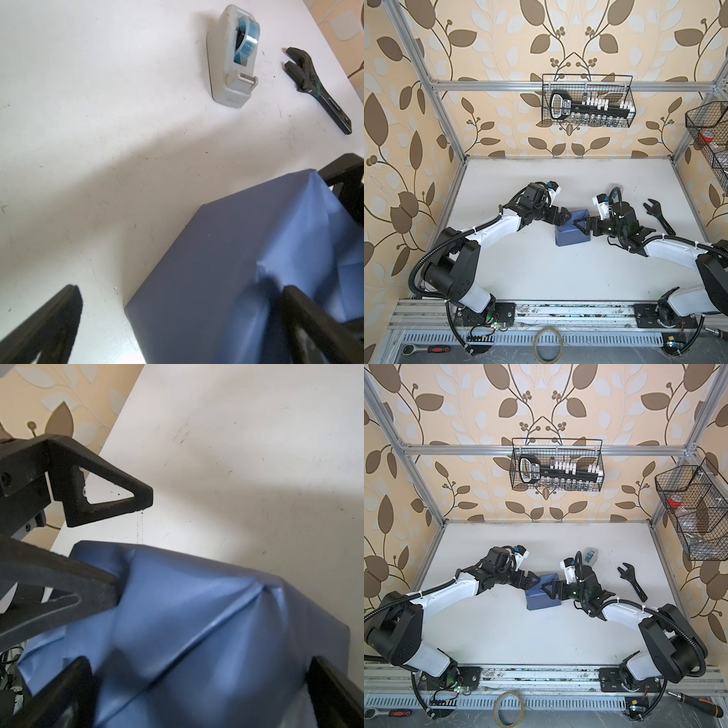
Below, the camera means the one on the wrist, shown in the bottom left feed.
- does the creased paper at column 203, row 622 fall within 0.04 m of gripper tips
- yep
